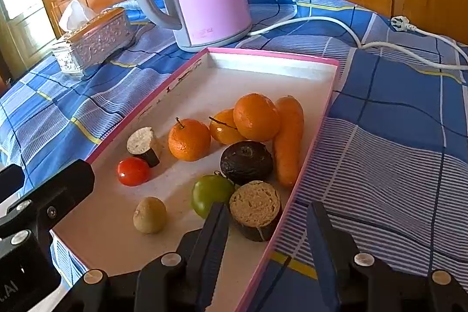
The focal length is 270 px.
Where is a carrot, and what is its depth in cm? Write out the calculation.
Location: (290, 138)
Opposite edges: (272, 141), (302, 142)
Span in the image = sqrt((302 - 272)**2 + (142 - 141)**2) = 30 px
Actual span ~ 2.4 cm
Depth = focal length * actual span / span in the image = 270 * 2.4 / 30 = 21.6 cm
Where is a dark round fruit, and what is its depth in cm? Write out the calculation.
Location: (247, 162)
Opposite edges: (220, 167), (272, 157)
Span in the image = sqrt((272 - 220)**2 + (167 - 157)**2) = 53 px
Actual span ~ 4.2 cm
Depth = focal length * actual span / span in the image = 270 * 4.2 / 53 = 21.4 cm
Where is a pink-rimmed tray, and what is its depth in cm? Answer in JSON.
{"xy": [255, 277], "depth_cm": 13.1}
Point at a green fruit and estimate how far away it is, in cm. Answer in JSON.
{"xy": [210, 193], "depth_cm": 17.9}
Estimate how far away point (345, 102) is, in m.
0.288
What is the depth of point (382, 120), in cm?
26.3
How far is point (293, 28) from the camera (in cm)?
43.2
